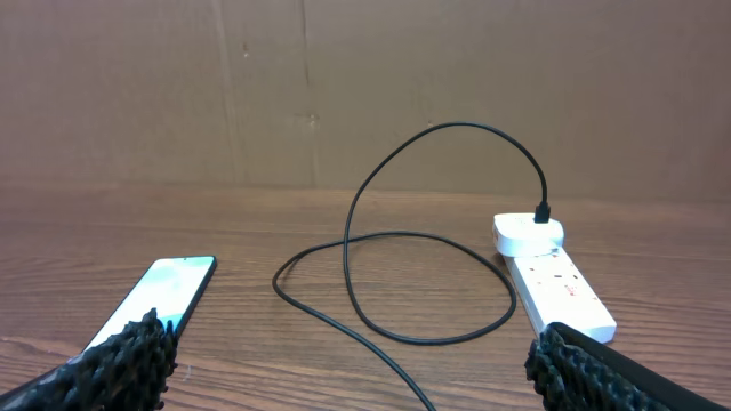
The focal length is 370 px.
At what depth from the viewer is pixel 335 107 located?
23.39 inches

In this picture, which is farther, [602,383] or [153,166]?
[153,166]

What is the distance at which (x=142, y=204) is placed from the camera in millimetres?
609

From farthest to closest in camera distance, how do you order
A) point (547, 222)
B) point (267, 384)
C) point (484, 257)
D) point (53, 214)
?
point (53, 214), point (484, 257), point (547, 222), point (267, 384)

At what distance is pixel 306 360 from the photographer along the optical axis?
31.4 centimetres

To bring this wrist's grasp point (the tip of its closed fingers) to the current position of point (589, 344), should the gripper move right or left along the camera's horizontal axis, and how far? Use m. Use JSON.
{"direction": "right", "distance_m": 0.049}

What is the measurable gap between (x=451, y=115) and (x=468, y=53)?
0.092 m

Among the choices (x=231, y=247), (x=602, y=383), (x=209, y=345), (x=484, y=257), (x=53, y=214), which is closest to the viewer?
(x=602, y=383)

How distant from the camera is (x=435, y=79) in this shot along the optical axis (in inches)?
21.86

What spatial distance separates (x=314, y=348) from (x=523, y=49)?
18.94 inches

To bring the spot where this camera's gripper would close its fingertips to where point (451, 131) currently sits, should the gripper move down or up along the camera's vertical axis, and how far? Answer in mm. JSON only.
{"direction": "up", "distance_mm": 148}

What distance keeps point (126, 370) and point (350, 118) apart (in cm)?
55.1

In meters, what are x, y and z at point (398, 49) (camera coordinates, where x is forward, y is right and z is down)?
(0.547, 0.053, -0.228)

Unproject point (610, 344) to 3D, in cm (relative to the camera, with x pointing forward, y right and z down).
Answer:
(32.0, 21.6, 12.2)

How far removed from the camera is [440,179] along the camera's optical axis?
0.616 metres

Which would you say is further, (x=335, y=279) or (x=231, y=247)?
(x=231, y=247)

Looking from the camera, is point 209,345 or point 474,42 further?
point 474,42

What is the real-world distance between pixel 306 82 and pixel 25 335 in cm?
45.8

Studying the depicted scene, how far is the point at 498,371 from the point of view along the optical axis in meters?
0.298

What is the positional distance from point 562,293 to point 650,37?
0.398m

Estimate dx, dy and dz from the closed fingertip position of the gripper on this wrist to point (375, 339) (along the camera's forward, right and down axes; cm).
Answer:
(23.9, 1.2, 8.7)

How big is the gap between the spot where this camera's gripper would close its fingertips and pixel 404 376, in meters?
0.197

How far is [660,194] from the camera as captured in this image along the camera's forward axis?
572 millimetres

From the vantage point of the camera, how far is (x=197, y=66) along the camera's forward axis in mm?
599

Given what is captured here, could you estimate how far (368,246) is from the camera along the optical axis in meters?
0.476

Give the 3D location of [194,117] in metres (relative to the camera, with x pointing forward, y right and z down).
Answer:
(0.634, -0.287, -0.149)

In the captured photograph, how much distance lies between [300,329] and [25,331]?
266 millimetres
